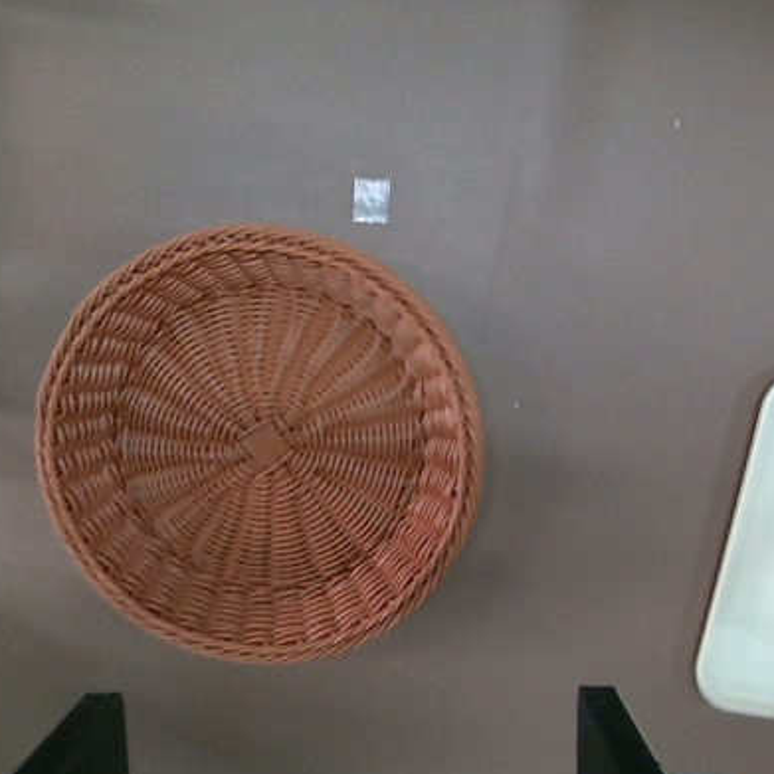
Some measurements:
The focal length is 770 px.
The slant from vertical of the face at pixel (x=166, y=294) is 31 degrees.
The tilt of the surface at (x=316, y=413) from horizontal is 1 degree.
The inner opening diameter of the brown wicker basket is 27.5 cm.
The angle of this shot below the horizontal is 84 degrees.
